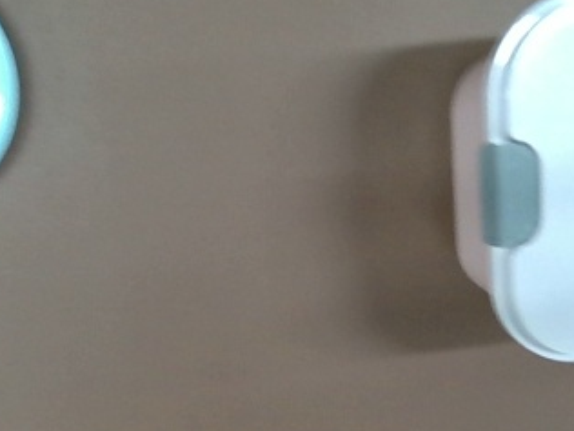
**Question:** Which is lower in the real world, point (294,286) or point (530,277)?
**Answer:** Point (294,286)

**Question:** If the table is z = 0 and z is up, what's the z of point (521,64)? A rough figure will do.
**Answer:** 154 mm

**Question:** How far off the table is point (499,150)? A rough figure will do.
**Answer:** 155 mm

